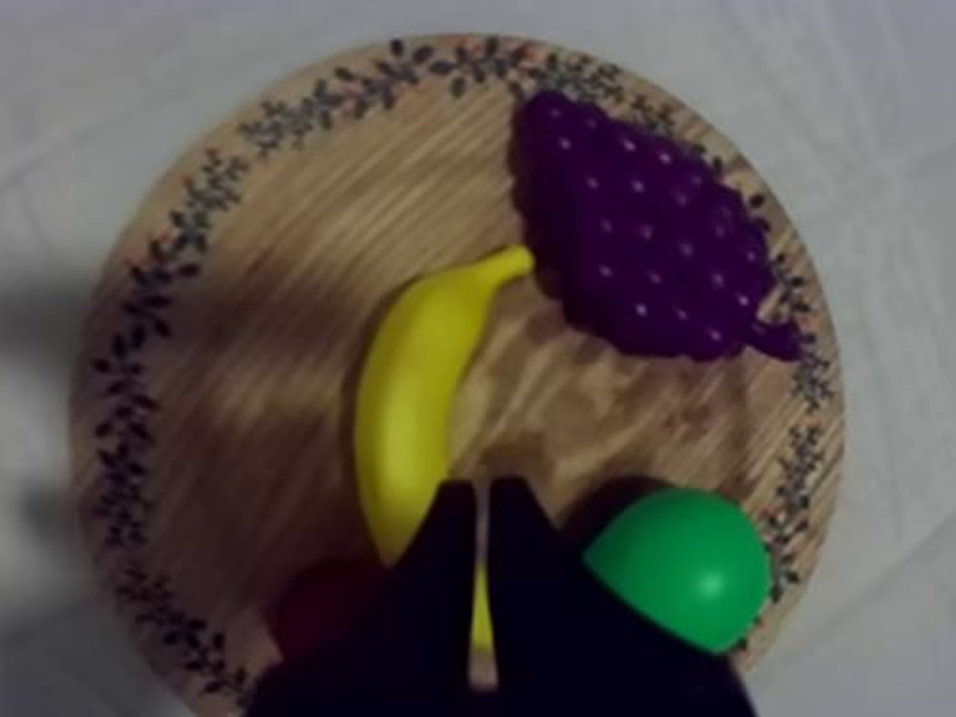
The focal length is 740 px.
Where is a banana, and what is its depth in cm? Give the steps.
Pixel: (434, 325)
Opposite edges: (366, 520), (467, 265)
Span in pixels = sqrt((467 - 366)**2 + (520 - 265)**2) = 274 px
Actual span ~ 10.3 cm
Distance = focal length * actual span / span in pixels = 740 * 10.3 / 274 = 27.8 cm
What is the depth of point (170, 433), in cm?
26.9
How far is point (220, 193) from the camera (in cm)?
27.2
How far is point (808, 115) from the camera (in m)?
0.330
